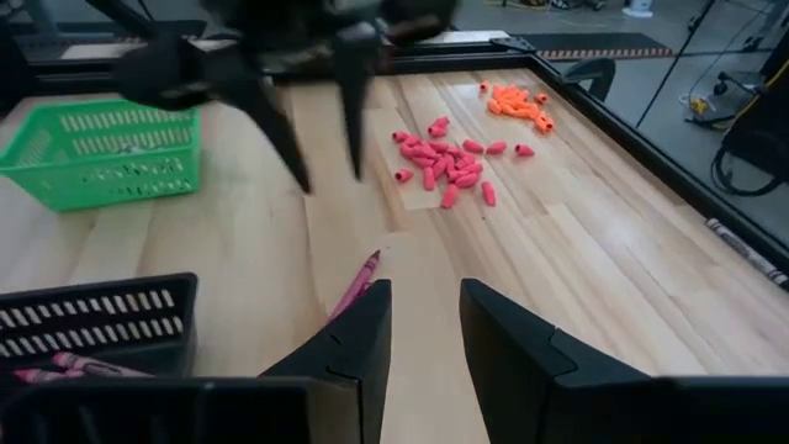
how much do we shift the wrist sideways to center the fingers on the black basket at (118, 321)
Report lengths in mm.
Left: 186mm
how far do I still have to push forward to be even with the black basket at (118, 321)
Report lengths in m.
0.119m
